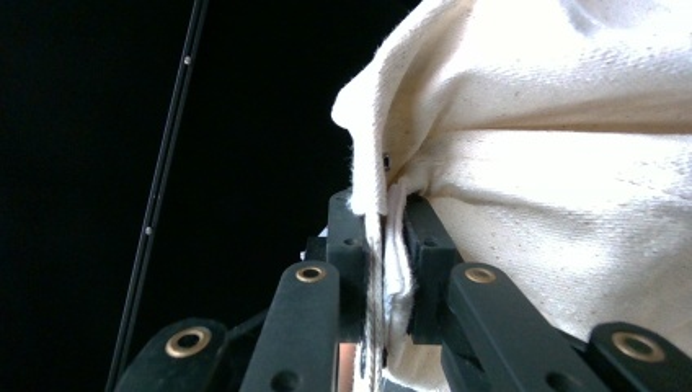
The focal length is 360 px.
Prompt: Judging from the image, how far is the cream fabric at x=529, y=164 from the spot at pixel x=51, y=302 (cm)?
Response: approx. 133.9 centimeters

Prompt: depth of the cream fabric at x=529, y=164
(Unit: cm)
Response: approx. 11.7 centimeters

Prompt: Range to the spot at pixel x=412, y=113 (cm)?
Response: approx. 12.8 centimeters

